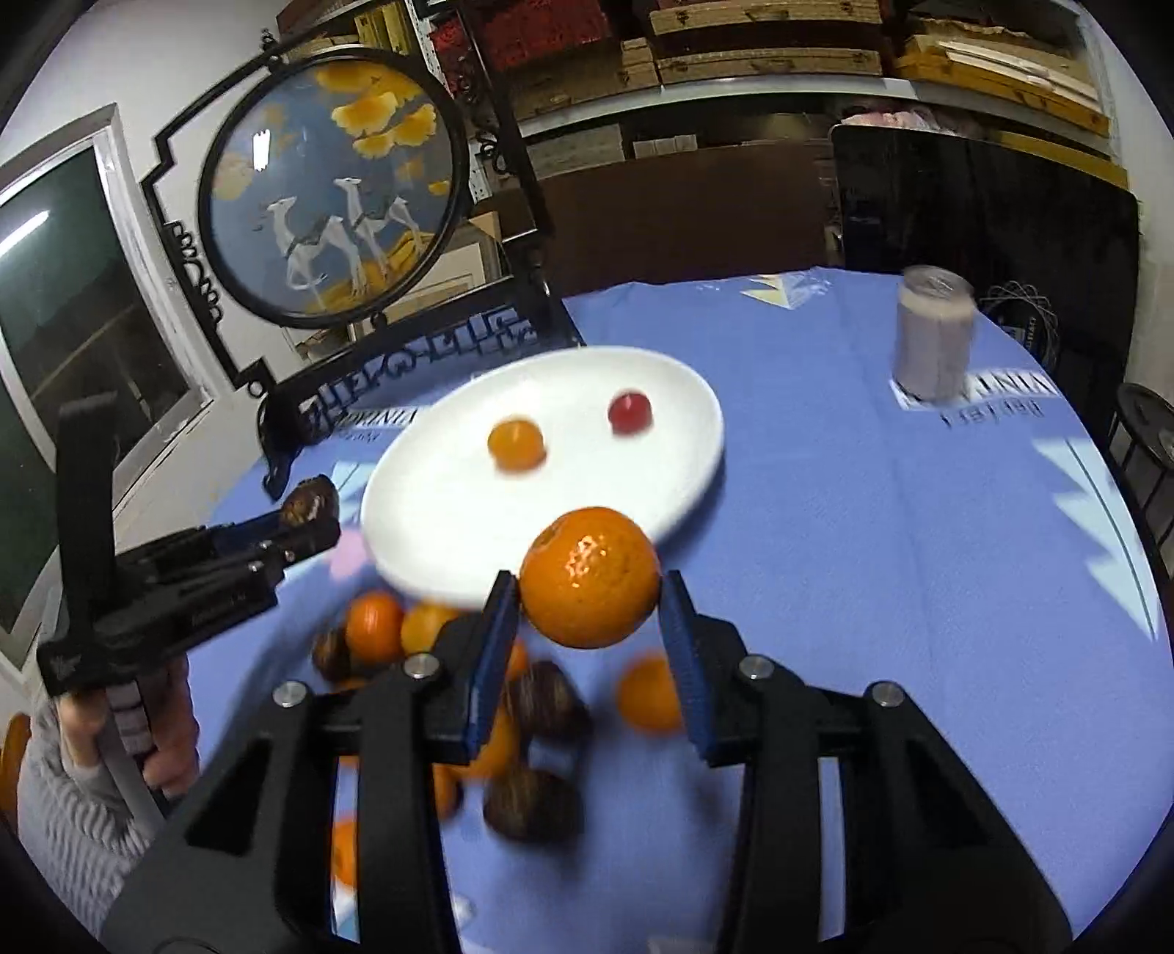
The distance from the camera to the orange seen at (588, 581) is 11 cm.
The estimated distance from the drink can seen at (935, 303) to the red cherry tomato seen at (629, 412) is 24 cm.
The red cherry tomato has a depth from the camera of 31 cm.
